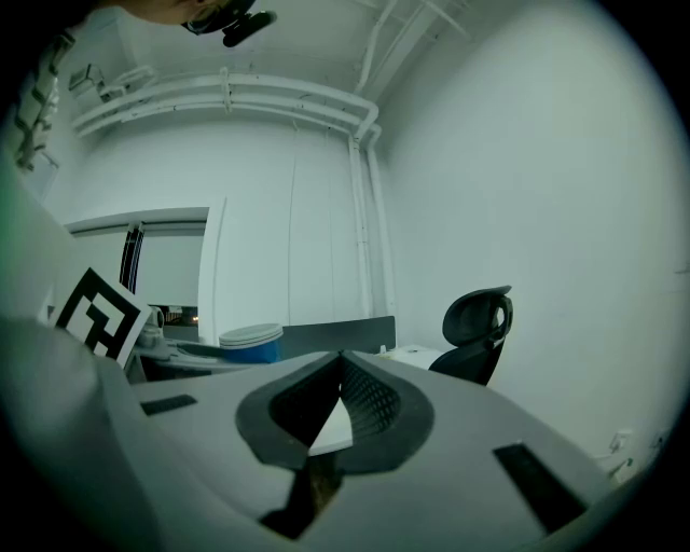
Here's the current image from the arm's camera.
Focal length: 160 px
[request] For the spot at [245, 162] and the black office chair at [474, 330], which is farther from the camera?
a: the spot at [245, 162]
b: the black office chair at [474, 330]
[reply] a
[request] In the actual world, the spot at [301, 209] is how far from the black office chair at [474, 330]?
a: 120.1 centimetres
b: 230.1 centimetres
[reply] a
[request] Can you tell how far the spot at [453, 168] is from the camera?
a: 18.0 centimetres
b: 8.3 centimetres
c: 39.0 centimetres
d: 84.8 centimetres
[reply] d
